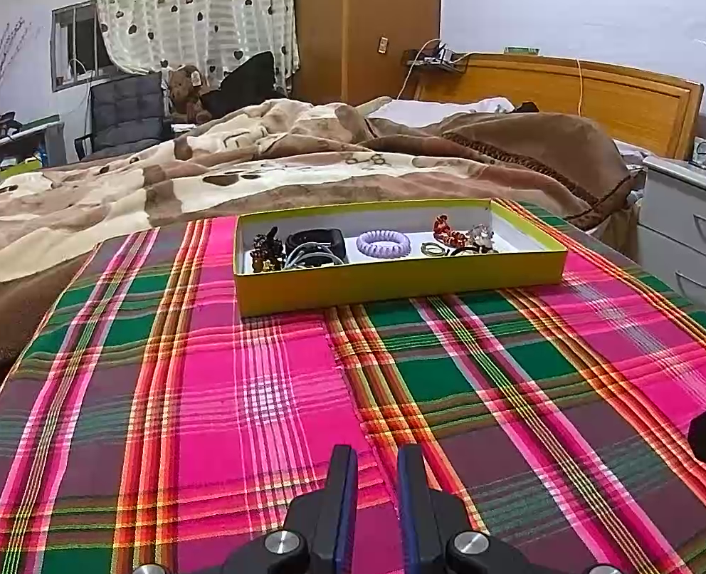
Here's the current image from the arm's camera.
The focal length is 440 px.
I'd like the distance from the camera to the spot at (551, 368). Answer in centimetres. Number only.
25.6
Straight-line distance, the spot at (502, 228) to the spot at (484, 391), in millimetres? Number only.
271
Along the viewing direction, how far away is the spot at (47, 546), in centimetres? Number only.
13.6
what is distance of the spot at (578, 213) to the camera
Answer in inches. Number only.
32.8
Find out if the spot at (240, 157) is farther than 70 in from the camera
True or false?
False
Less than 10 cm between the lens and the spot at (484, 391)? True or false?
False
